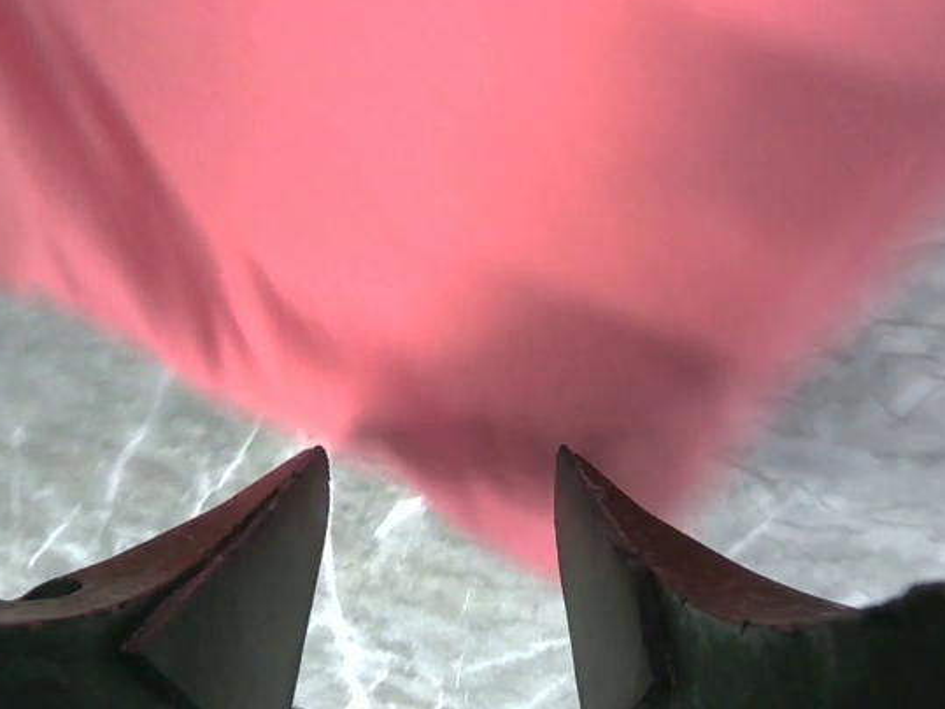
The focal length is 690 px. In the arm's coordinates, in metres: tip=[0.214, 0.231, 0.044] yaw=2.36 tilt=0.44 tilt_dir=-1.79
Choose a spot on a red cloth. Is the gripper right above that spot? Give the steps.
Red cloth: pixel (454, 220)
Spot straight below the gripper: (473, 397)
Gap right in the picture ≈ -0.005 m
Gap up in the picture ≈ 0.045 m
Picture right, in the arm's axes = (cos(yaw), sin(yaw)) = (cos(2.36), sin(2.36)) = (-0.710, 0.704)
Picture up, in the arm's axes = (-sin(yaw), cos(yaw)) = (-0.704, -0.710)
Move = gap right × picture right + gap up × picture up = -0.005 × (-0.710, 0.704) + 0.045 × (-0.704, -0.710) = (-0.028, -0.035) m
Goal = tip + move = (0.214, 0.231) + (-0.028, -0.035) = (0.186, 0.196) m
Distance to move = √((-0.028)² + (-0.035)²) = 0.045 m
Lined up (within 0.02 m)? 0.045 ≥ 0.02, so no
